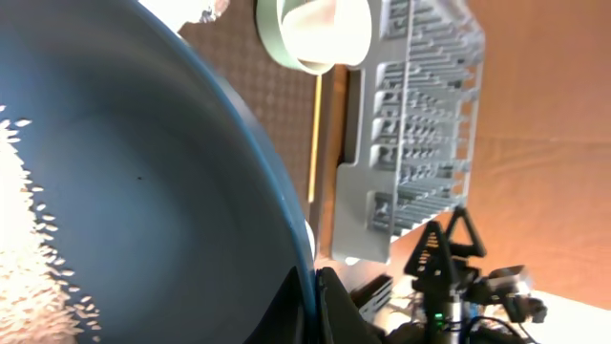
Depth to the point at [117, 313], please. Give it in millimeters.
144 mm
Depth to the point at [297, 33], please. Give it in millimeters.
338 mm
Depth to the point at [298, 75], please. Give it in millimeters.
402 mm
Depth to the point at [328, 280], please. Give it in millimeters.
80 mm
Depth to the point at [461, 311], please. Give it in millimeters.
408 mm
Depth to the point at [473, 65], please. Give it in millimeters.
831 mm
